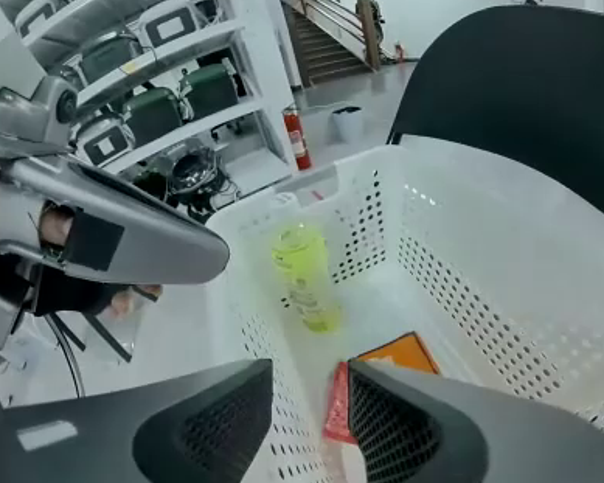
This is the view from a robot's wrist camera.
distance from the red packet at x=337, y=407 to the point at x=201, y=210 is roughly 1285 millimeters
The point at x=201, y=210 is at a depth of 1299 millimeters.
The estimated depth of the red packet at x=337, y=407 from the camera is 243 millimeters.
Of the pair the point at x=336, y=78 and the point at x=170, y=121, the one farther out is the point at x=336, y=78.
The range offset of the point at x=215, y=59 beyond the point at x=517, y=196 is 1354 millimeters.
